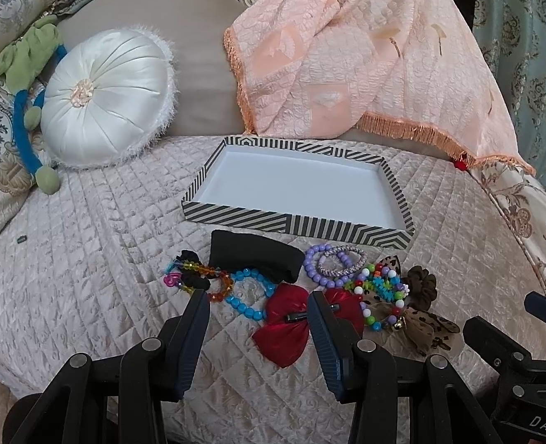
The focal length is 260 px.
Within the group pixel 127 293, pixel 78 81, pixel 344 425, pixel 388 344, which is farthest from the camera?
pixel 78 81

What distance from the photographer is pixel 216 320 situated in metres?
0.24

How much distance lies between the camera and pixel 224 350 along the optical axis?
225mm

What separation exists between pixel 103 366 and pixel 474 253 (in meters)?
0.49

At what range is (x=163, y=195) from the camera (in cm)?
41.0

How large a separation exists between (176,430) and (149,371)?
207 millimetres

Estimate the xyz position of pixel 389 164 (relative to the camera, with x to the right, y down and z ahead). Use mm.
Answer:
(274, -138, 544)

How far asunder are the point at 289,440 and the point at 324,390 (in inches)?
2.48

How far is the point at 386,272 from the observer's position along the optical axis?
26.2cm

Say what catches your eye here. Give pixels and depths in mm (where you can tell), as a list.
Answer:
- black pouch [256, 256]: 267 mm
- quilted bedspread [87, 256]: 294 mm
- blue bead bracelet [250, 295]
- shallow striped tray [293, 224]: 332 mm
- purple bead bracelet [309, 265]

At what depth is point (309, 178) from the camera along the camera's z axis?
0.46m

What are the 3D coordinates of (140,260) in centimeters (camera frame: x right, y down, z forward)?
(-17.1, 4.9, 29.6)

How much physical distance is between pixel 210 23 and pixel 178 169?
0.40 metres

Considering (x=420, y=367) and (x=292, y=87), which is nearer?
(x=420, y=367)

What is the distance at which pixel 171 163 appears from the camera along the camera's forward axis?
49.7 cm

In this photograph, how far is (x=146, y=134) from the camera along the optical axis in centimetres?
48.8

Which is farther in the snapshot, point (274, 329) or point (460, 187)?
point (460, 187)

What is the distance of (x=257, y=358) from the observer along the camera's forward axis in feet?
0.73
